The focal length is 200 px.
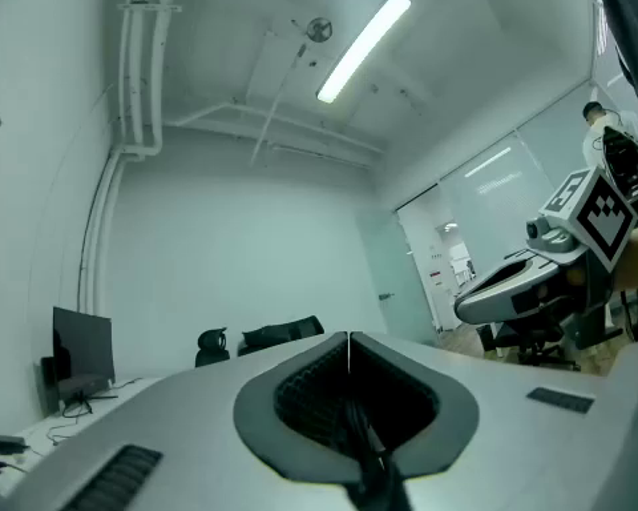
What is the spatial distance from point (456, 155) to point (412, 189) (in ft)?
3.210

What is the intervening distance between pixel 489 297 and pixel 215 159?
2994 mm

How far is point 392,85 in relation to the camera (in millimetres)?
2299

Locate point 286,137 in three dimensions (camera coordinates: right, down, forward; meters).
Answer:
(-0.526, -1.738, 2.711)

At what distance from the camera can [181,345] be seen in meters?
1.569

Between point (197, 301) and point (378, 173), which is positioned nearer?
point (197, 301)

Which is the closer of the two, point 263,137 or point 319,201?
point 263,137

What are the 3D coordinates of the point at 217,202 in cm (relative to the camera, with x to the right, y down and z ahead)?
(-119.5, -58.8, 220.9)

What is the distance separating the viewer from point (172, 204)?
1904mm

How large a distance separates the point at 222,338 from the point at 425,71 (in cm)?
420.5

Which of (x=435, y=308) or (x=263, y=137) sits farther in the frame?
(x=435, y=308)

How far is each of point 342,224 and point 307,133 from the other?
1.571m

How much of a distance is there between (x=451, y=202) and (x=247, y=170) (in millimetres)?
3143

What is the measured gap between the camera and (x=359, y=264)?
2992 millimetres

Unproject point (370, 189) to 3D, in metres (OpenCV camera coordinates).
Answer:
(1.023, -1.337, 3.831)

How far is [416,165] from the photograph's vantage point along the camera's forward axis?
3132 millimetres

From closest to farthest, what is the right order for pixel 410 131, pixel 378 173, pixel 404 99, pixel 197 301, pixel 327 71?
pixel 197 301
pixel 327 71
pixel 404 99
pixel 410 131
pixel 378 173

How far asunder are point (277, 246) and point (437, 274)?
2798 mm

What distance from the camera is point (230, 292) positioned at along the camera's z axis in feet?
6.507

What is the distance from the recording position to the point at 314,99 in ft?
7.994

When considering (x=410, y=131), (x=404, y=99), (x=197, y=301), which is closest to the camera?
(x=197, y=301)

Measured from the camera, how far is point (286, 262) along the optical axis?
2435 mm

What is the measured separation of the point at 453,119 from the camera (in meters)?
2.423
